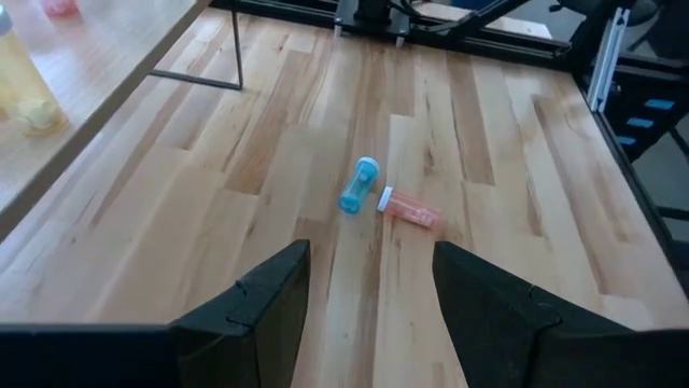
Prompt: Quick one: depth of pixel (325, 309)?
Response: ~29.8 cm.

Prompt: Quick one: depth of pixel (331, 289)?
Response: ~31.1 cm.

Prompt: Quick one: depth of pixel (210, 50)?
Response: ~51.5 cm.

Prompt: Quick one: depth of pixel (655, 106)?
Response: ~62.0 cm.

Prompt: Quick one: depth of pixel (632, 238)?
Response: ~39.0 cm.

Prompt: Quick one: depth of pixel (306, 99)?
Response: ~47.1 cm.

